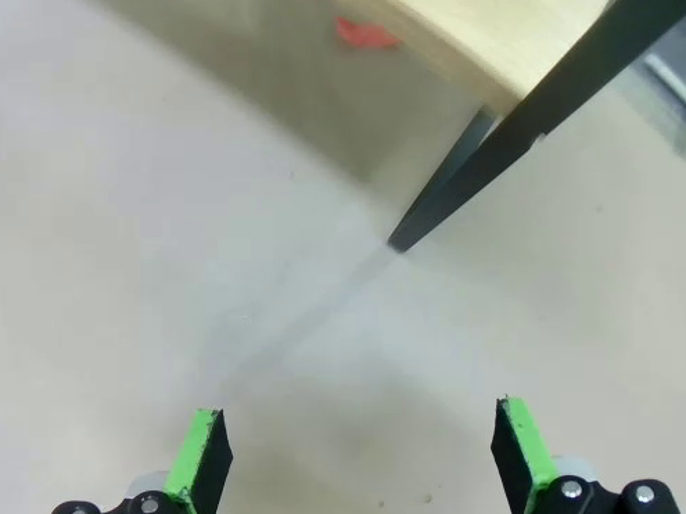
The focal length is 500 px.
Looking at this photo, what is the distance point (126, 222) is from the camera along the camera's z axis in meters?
0.257

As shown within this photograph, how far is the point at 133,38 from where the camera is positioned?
0.908 ft

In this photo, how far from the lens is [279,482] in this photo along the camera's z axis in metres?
0.244

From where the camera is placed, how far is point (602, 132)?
310 mm

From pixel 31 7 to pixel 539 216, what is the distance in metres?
0.373

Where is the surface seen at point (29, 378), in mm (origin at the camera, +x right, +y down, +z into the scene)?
(-175, 67, 234)

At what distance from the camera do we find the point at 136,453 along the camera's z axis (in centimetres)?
23.6

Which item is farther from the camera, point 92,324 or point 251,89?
point 251,89

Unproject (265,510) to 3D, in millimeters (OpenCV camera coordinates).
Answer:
(-41, 135, 240)

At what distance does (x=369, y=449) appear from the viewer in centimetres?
25.3

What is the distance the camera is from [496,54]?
0.381 ft

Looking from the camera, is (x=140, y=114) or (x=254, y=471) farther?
(x=140, y=114)

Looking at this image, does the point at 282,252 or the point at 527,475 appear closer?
the point at 527,475

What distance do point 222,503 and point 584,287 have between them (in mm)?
246

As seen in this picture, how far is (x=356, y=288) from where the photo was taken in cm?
26.7

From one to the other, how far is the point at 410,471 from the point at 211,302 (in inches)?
5.57

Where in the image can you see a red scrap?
[367, 33]

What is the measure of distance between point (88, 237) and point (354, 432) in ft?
0.593
